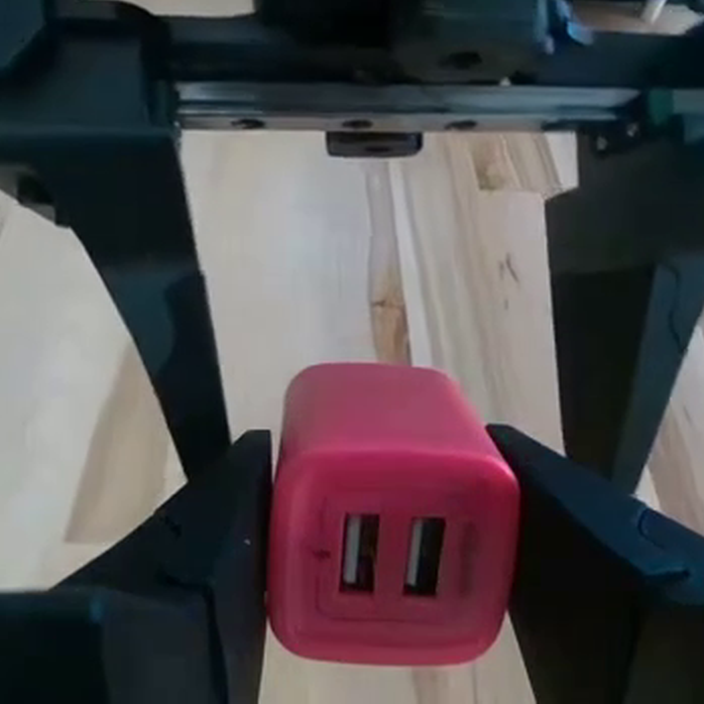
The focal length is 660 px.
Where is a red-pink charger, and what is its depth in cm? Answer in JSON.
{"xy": [390, 537], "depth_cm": 8.2}
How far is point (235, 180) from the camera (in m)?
0.316
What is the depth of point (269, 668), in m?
0.203
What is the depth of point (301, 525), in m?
0.082
